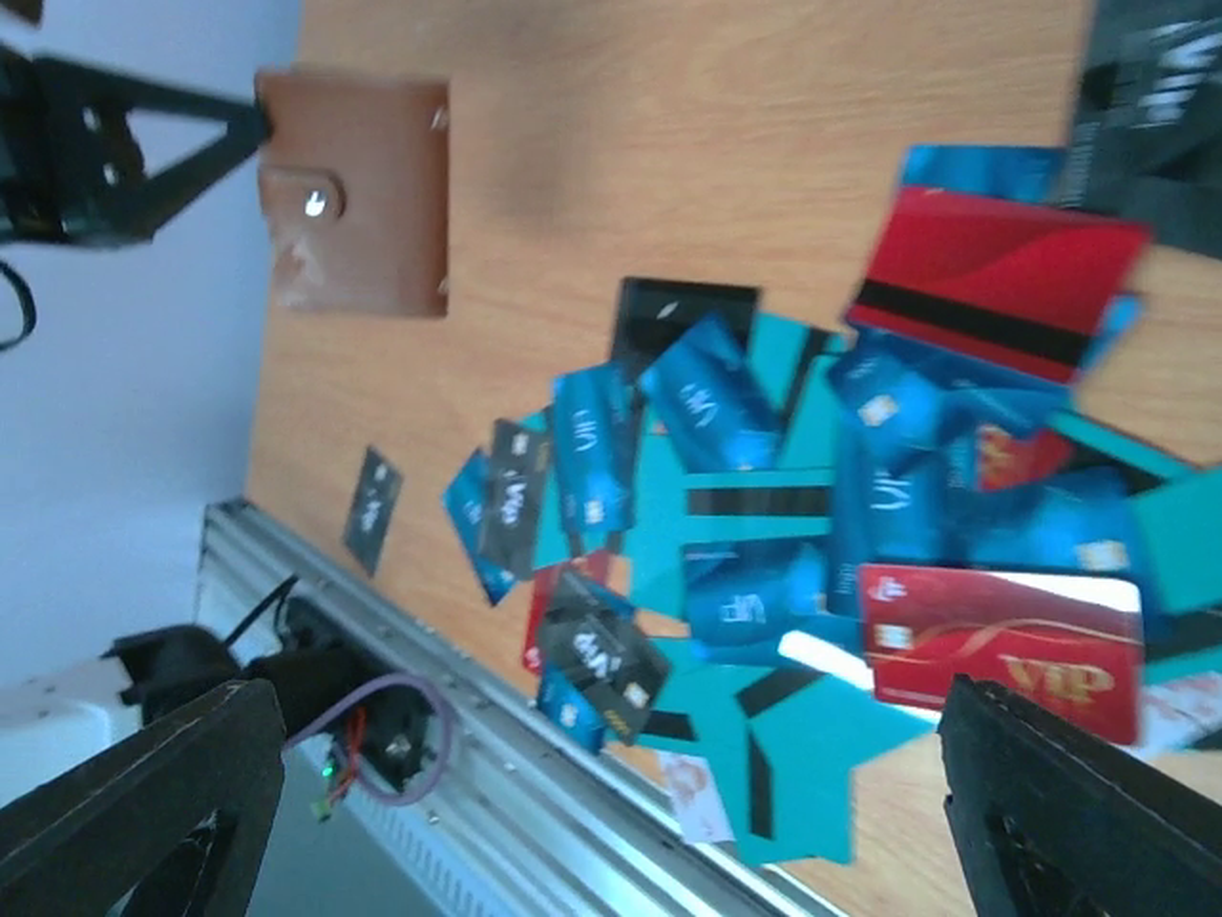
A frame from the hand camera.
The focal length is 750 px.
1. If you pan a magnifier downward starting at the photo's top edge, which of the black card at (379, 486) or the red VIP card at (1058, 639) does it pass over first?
The black card.
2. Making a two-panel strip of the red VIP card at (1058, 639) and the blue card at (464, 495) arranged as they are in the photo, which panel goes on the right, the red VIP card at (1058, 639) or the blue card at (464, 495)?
The red VIP card.
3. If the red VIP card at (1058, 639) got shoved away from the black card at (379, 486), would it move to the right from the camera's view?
Yes.
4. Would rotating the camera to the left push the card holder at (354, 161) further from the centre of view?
No.
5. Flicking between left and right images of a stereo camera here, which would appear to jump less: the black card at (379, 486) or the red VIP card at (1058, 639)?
The black card.
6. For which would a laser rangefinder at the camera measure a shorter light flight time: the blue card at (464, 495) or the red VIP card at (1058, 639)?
The red VIP card.
